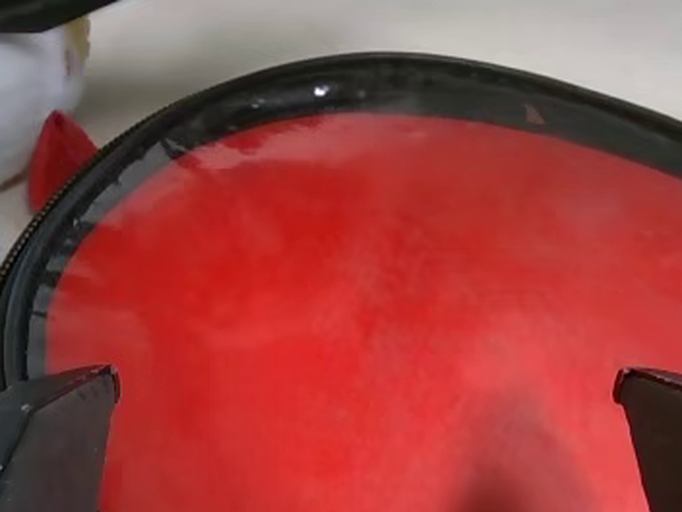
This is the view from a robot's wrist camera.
In this picture, how far from the camera is pixel (380, 78), in meters? Format: JSON

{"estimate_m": 0.183}

Verify: the case located at (464, 383) has smaller depth from the camera than pixel (549, 255). Format: JSON

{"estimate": true}

Let me know how far beyond pixel (417, 350) pixel (297, 76) sits along the viewing direction. I need it in meters. Format: JSON

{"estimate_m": 0.038}

Tell me the distance from the camera to pixel (270, 491). I need it in meters. Format: JSON

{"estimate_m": 0.112}

Camera-to-pixel (229, 416) range, in meters? Format: JSON

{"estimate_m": 0.120}

